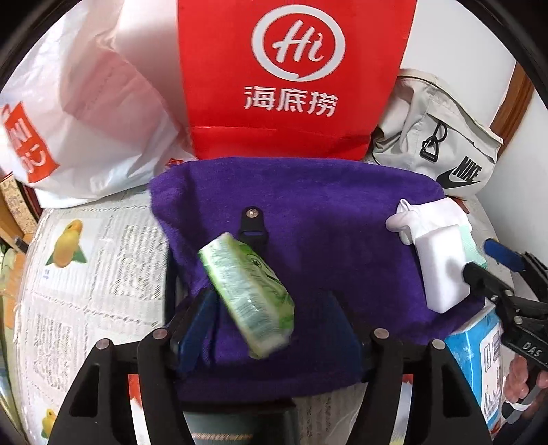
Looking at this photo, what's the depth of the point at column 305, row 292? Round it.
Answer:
17 cm
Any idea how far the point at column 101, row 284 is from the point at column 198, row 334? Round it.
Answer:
15 cm
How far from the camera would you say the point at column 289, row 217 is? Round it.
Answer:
21 cm
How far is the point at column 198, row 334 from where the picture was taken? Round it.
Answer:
8 cm
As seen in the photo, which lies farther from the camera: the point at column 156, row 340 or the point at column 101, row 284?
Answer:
The point at column 101, row 284
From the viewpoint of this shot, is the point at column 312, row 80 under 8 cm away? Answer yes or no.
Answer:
No
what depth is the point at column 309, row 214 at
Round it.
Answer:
21 cm
